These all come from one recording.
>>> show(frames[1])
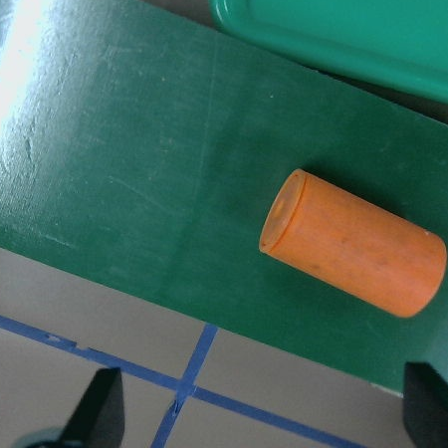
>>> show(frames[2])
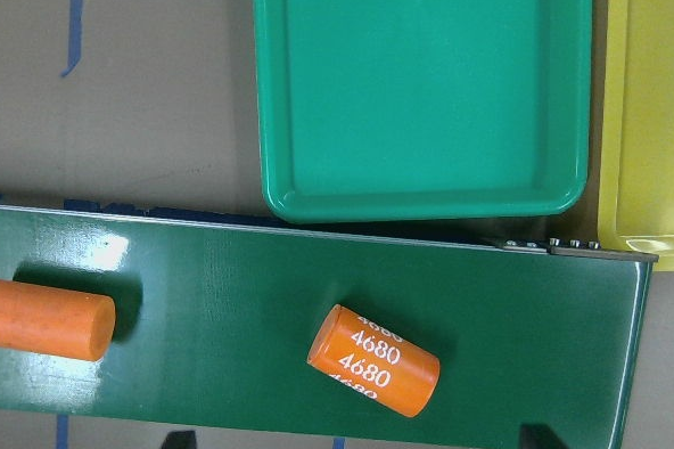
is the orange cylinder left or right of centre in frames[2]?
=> Left.
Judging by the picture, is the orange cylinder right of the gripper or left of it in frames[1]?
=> Right.
